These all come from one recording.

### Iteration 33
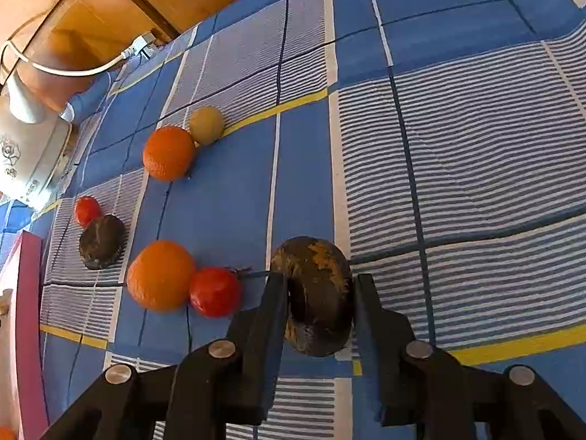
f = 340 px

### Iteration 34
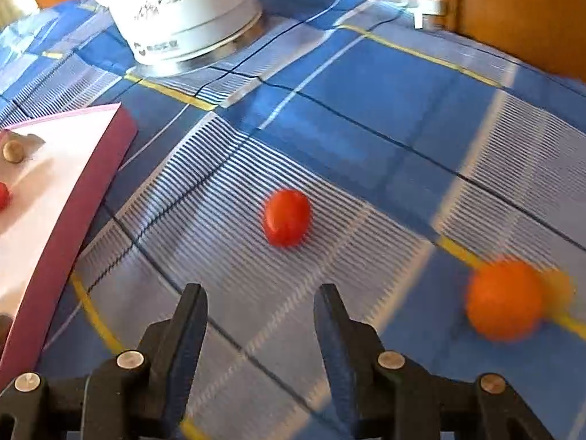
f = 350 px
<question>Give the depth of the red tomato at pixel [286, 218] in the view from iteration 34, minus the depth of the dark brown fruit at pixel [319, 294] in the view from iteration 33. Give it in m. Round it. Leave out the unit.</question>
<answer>0.06</answer>
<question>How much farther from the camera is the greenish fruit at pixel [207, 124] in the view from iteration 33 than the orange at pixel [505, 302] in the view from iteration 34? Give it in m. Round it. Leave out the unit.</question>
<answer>0.11</answer>
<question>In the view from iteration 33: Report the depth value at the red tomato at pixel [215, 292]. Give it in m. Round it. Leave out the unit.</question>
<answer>0.15</answer>
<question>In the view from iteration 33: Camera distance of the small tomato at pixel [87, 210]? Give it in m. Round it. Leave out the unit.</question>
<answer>0.26</answer>
